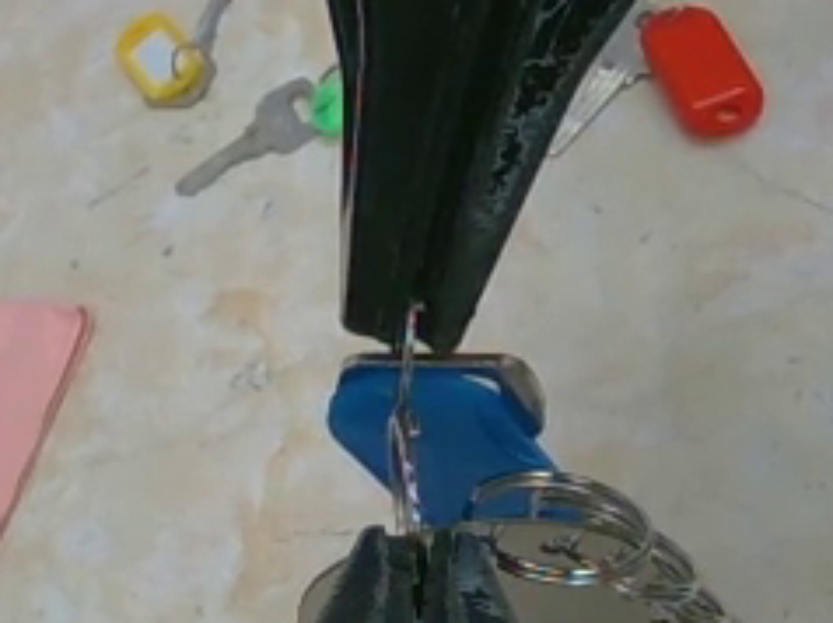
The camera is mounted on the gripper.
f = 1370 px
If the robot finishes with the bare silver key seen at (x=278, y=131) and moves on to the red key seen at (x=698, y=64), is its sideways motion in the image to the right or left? right
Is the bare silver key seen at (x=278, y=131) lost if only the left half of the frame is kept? no
